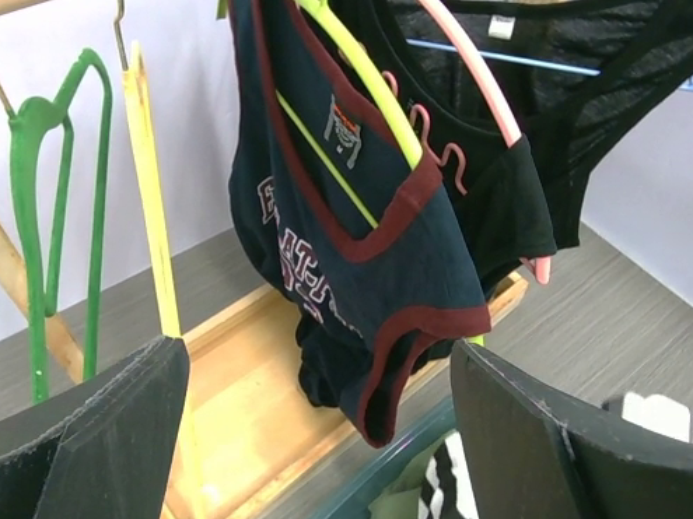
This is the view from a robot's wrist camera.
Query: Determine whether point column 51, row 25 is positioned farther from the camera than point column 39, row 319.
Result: Yes
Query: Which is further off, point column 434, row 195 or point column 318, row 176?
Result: Point column 318, row 176
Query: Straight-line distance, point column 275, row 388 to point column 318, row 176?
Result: About 13.6 in
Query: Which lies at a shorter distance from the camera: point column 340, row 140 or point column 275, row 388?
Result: Point column 340, row 140
